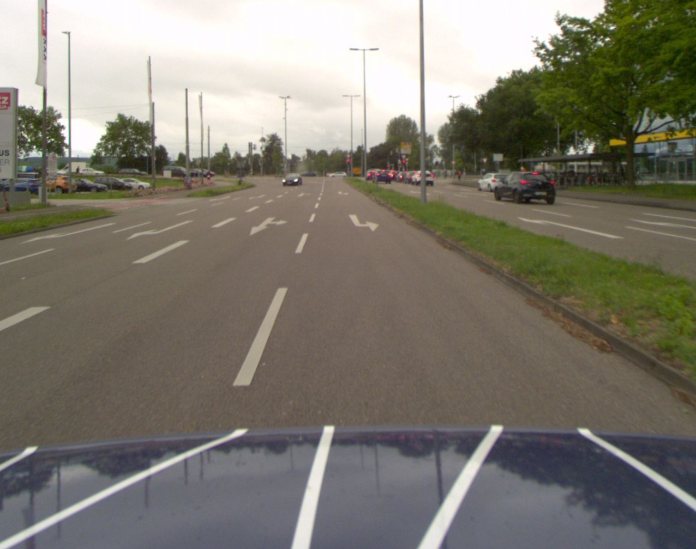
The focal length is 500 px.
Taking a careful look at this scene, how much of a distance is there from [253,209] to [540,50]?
988 inches

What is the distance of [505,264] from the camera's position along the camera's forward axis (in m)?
7.60

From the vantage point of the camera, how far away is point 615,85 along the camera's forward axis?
99.5 feet

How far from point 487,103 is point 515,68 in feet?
74.6

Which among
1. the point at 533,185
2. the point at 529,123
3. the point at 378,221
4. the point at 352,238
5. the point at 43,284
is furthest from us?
the point at 529,123

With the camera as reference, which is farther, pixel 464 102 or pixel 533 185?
pixel 464 102

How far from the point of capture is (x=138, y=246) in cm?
1207

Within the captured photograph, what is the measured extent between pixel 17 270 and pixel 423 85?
1311 cm

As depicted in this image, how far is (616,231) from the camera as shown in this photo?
43.4 ft

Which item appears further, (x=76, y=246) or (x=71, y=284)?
(x=76, y=246)

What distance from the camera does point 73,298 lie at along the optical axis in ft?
23.8

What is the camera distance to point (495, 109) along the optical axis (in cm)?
5174

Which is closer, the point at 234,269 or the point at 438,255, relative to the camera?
the point at 234,269

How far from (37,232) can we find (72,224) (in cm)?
227

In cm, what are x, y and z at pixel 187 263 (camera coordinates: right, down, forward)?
(-315, -26, 975)

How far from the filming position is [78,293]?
7531 mm

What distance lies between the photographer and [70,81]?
123ft

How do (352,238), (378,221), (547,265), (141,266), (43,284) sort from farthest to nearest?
(378,221), (352,238), (141,266), (43,284), (547,265)

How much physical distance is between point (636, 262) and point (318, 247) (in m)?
6.11

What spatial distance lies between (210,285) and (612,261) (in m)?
6.70

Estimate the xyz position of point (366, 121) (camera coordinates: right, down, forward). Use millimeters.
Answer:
(1595, -13642, 42487)

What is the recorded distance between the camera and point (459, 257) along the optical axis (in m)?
9.03

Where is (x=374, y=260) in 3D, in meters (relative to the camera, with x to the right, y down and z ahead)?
(0.48, -0.31, 9.38)
